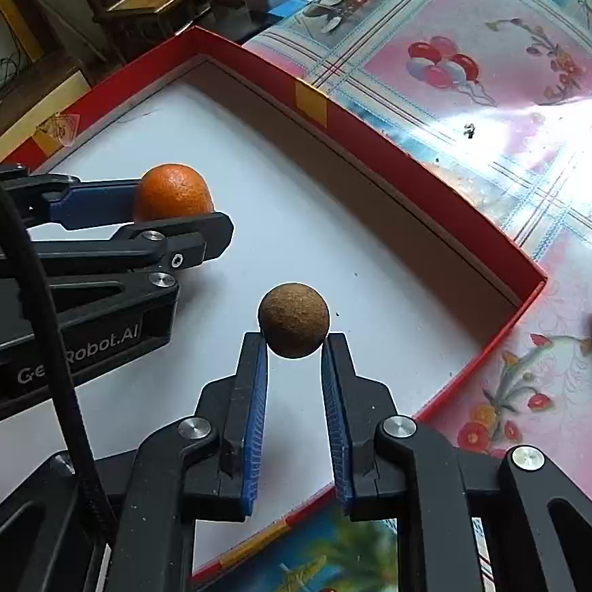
<question>Before the grasp: does the small brown round fruit @ (291, 315) fit within a 4 cm grip aperture? Answer yes or no.</question>
<answer>yes</answer>
<question>Report the depth value at the small brown round fruit @ (291, 315). (Unit: centimetres) Just the number.</question>
<answer>11.8</answer>
